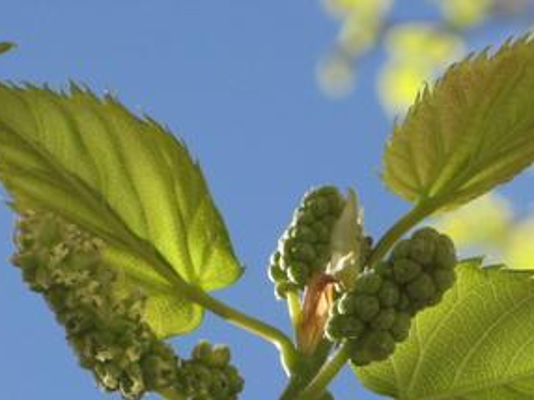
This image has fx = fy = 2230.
Distance from the green leaf at x=512, y=372 to the leaf stem at x=245, y=322? No need to be exact.
Answer:
about 32 millimeters
Say the depth of the leaf stem at x=245, y=322. No need to be exact.
Answer:
about 267 millimeters
I need to know: is the green leaf at x=512, y=372 over 150 millimeters from the camera? (Y/N)
Answer:
Y
How far is pixel x=484, y=75 from me, looking through this camera? No need to be exact.
Answer:
about 252 millimeters
i need the depth for pixel x=406, y=294
No need to be exact.
Answer:
about 247 millimeters
